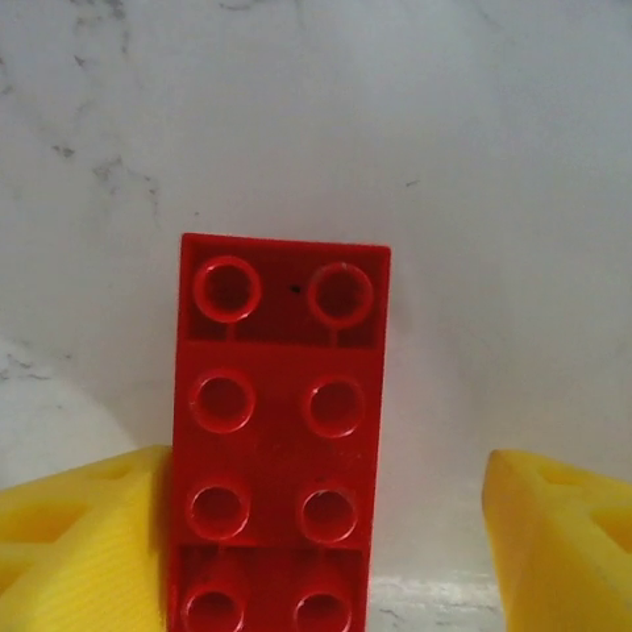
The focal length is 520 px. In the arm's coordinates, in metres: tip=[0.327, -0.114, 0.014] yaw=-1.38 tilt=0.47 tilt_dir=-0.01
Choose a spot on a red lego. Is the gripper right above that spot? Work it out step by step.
Red lego: pixel (283, 395)
Going straight down, the gripper lands at: (335, 474)
Gap right in the picture: about -0.010 m
Gap up in the picture: about 0.018 m
Picture right, in the arm's axes = (cos(yaw), sin(yaw)) = (cos(-1.38), sin(-1.38)) = (0.190, -0.982)
Picture up, in the arm's axes = (-sin(yaw), cos(yaw)) = (0.982, 0.190)
Move = gap right * picture right + gap up * picture up = -0.010 * (0.190, -0.982) + 0.018 * (0.982, 0.190) = (0.016, 0.013) m
Goal = tip + move = (0.327, -0.114) + (0.016, 0.013) = (0.343, -0.101) m
Distance to move = sqrt(0.016^2 + 0.013^2) = 0.021 m
Lined up (within 0.02 m)? 0.021 >= 0.02, so no
